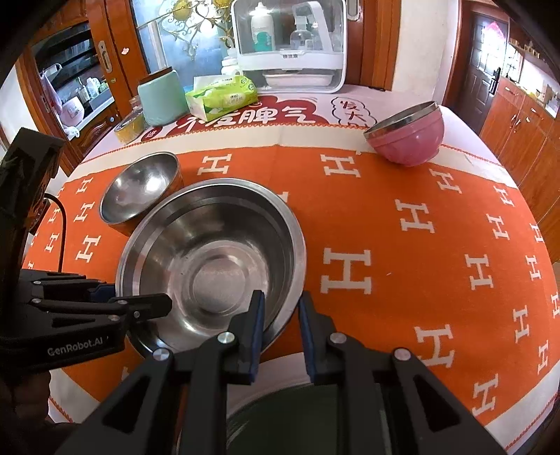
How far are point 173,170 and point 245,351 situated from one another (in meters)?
0.210

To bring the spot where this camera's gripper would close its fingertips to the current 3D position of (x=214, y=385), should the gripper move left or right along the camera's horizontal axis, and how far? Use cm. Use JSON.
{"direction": "left", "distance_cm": 2.1}

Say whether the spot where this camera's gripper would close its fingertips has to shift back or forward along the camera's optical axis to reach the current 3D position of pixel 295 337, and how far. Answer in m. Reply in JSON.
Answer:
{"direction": "forward", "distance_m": 0.029}

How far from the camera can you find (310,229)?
0.698 feet

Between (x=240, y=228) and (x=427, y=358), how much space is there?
0.677 ft

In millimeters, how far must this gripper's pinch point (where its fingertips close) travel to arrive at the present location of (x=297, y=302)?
17

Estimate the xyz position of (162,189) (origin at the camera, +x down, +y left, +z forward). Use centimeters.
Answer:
(-6.0, 13.9, 21.8)

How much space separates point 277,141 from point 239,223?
18.2 cm

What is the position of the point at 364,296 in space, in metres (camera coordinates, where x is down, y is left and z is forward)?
(0.048, -0.073, 0.172)

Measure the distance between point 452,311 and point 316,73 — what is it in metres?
0.518

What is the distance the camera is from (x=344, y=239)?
205 millimetres

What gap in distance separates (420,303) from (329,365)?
5.76 inches

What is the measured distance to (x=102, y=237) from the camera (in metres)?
0.229

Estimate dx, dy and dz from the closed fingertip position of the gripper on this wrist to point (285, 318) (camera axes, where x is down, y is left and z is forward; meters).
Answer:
(0.005, -0.001, -0.018)

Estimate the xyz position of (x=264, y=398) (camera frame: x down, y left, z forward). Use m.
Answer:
(0.102, 0.011, 0.112)

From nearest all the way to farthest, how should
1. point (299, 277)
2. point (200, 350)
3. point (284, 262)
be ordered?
point (200, 350), point (299, 277), point (284, 262)

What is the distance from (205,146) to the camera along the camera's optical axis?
315 mm

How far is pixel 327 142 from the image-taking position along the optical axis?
0.296 meters

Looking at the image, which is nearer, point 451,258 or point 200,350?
point 200,350

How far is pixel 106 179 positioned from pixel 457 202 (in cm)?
60.8

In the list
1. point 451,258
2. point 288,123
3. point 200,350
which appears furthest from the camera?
point 288,123

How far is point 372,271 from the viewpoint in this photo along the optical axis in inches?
7.24

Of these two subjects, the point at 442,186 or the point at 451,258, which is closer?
the point at 451,258

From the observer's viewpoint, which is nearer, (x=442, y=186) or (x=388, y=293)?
(x=388, y=293)

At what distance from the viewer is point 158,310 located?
13.5 centimetres

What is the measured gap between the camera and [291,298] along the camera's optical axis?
0.117m

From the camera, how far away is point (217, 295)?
0.567 feet
